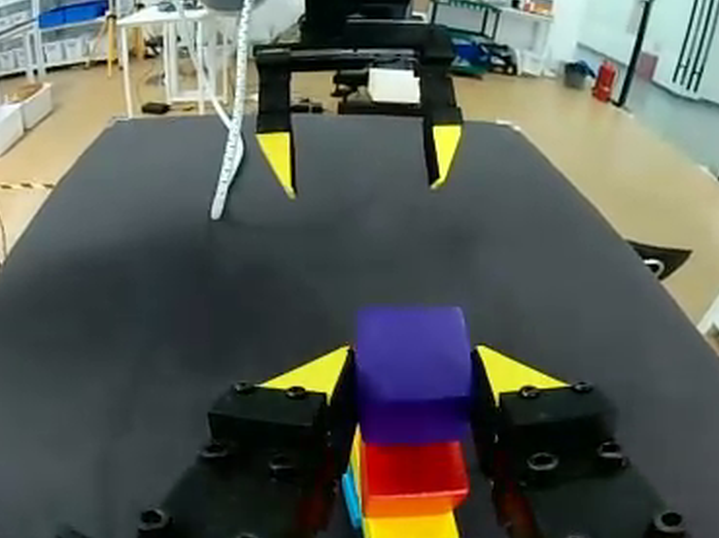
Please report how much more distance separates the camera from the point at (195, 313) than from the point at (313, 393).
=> 21.3 centimetres
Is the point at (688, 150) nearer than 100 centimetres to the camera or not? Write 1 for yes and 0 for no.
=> 0
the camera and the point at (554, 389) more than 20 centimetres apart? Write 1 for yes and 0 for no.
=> 0
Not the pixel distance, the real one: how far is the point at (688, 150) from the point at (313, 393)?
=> 426.6 centimetres
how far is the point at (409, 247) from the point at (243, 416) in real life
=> 31.4 centimetres
